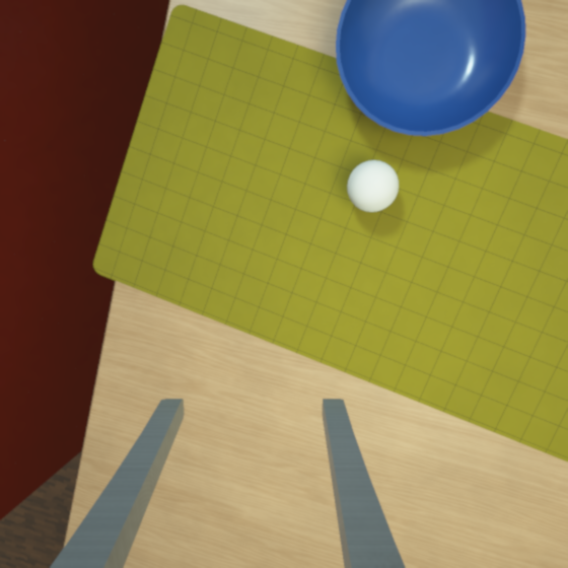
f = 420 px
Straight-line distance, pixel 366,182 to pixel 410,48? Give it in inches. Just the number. 4.7
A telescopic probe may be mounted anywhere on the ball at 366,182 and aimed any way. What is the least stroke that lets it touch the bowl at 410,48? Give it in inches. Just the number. 0.9
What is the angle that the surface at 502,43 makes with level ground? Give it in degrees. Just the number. 50
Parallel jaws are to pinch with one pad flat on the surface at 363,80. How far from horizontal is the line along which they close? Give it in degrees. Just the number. 51
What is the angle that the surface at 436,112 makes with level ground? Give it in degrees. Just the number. 35
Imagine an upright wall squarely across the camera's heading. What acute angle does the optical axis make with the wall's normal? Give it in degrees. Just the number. 81
